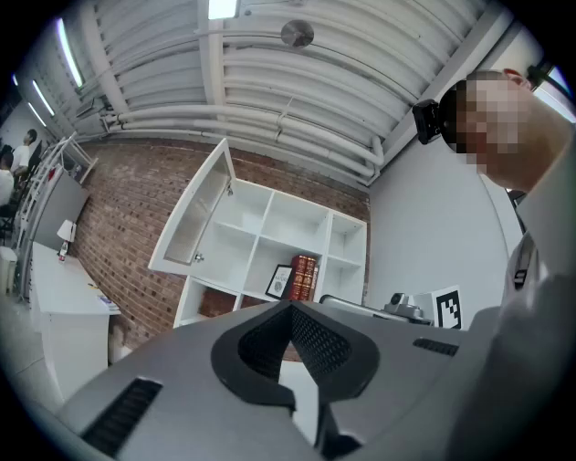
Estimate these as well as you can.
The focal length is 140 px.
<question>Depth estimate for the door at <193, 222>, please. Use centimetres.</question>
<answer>54.4</answer>
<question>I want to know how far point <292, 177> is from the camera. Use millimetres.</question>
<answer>1327</answer>
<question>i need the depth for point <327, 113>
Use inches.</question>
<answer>44.0</answer>
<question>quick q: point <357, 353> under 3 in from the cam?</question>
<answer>yes</answer>
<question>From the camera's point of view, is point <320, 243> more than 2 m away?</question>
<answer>no</answer>
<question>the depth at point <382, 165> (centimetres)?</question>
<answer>123.2</answer>
